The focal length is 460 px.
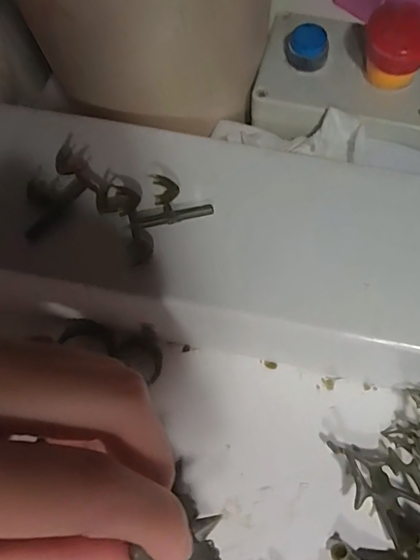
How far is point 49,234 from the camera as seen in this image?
0.170m

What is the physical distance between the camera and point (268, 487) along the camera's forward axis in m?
0.164

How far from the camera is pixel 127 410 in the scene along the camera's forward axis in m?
0.104

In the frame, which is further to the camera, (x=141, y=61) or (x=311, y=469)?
(x=141, y=61)

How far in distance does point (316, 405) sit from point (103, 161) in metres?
0.126

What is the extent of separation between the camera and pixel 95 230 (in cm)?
17.0

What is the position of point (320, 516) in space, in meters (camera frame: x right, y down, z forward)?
(0.042, 0.090, 0.157)

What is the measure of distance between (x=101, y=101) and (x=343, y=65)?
0.109 meters

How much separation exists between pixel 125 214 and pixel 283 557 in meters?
0.138

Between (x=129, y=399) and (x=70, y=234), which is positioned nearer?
(x=129, y=399)

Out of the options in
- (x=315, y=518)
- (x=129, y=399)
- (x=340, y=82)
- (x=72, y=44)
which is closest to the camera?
(x=129, y=399)

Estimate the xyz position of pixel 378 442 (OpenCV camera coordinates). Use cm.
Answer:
(6.7, 6.5, 16.8)

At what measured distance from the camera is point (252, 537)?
15.7cm

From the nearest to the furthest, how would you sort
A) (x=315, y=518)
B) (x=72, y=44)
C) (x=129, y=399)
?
(x=129, y=399) < (x=315, y=518) < (x=72, y=44)

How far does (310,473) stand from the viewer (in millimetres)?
164

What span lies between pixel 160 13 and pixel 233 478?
0.577 feet

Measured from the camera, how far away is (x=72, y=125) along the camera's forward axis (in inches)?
7.67

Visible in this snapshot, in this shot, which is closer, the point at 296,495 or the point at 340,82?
the point at 296,495

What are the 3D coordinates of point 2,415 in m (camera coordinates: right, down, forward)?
(-0.041, 0.028, 0.093)

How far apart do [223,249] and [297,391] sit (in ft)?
0.216

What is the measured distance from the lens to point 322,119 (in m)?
0.205

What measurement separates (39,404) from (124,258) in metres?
0.076

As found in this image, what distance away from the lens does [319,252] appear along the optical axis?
0.549ft
